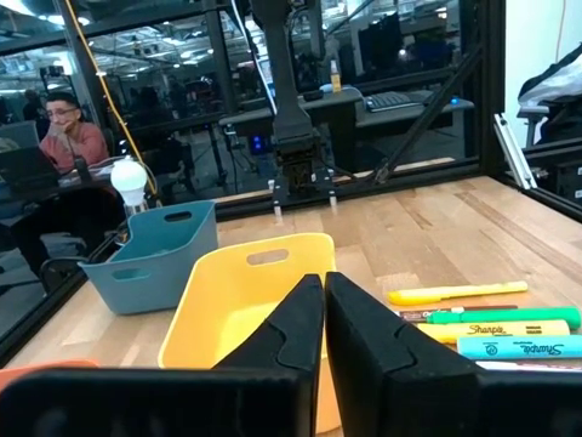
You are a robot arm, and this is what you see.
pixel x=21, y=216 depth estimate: 2.67 m
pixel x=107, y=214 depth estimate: 2.70 m
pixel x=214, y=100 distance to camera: 3.44 m
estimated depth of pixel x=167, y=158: 3.52 m
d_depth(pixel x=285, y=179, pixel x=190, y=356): 0.50 m
